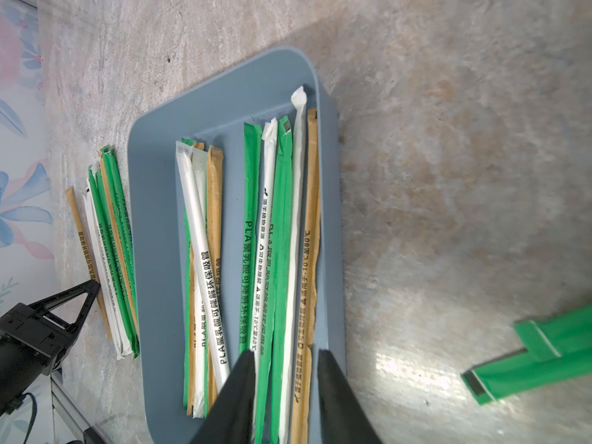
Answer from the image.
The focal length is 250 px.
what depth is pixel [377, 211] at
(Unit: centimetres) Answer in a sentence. Seen from the camera, pixel [377, 211] lies at a depth of 14.4 cm.
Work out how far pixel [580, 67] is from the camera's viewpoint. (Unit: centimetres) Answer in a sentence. Relative to the camera, pixel [580, 67] sits at a depth of 10.0 cm.
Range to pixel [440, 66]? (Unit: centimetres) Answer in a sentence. Pixel [440, 66] sits 12.5 cm from the camera.
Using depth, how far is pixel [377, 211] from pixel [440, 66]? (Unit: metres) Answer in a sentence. The real-world distance between pixel [377, 211] and pixel [440, 66] is approximately 0.074 m.
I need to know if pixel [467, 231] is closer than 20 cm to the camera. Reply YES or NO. YES
